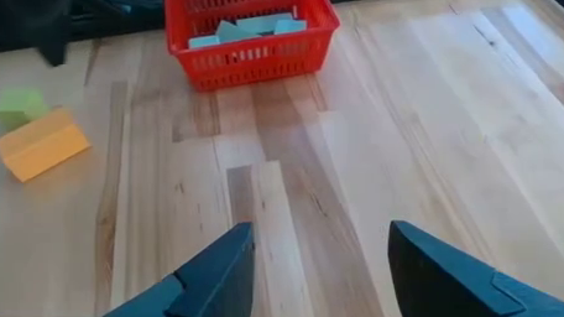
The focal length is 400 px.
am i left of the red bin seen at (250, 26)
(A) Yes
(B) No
B
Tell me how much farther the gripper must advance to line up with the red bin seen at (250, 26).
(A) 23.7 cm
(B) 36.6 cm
B
